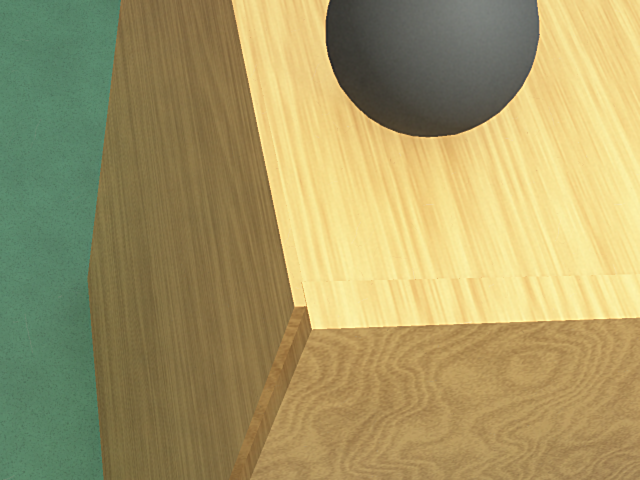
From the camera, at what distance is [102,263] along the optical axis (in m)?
0.800

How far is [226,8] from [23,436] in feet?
1.661

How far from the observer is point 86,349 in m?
0.870

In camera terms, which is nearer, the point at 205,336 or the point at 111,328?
the point at 205,336

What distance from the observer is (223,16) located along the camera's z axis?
0.404m

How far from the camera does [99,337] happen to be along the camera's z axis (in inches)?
32.47

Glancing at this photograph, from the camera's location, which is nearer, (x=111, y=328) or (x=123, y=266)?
(x=123, y=266)

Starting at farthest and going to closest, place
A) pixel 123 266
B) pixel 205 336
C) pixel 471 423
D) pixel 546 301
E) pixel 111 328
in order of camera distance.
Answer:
pixel 111 328
pixel 123 266
pixel 205 336
pixel 471 423
pixel 546 301

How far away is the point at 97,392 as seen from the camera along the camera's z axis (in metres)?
0.843

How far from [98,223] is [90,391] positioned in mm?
130

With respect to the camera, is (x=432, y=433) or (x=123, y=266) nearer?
(x=432, y=433)

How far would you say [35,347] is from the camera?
0.860 m

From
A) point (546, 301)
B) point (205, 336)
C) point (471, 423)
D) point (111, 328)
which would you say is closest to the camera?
point (546, 301)

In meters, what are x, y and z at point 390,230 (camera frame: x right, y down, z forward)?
(0.022, -0.003, 0.343)

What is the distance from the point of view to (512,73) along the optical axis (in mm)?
334

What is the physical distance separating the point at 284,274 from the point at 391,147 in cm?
6.4

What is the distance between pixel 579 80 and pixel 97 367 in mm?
528

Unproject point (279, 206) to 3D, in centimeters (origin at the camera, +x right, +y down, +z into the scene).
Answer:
(-1.2, -1.0, 33.9)

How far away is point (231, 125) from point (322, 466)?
0.403 feet

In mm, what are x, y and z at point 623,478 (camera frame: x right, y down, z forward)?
(123, 96, 453)

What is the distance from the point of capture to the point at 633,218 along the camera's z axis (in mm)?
371

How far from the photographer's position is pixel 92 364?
86.3 cm

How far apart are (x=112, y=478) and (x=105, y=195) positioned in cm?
19.2
